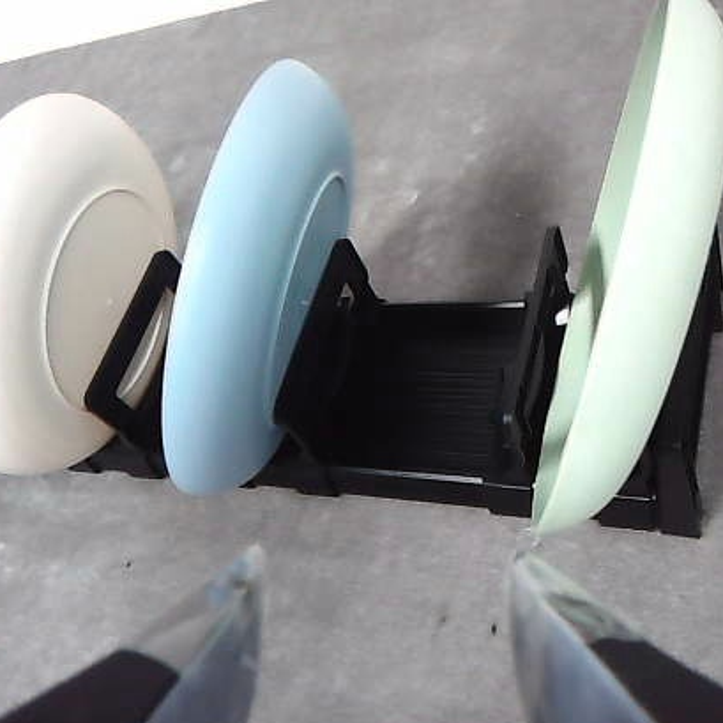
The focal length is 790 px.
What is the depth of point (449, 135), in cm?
53.3
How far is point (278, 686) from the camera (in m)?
0.377
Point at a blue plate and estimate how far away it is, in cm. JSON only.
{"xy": [274, 207], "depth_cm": 28.8}
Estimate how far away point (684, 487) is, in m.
0.303
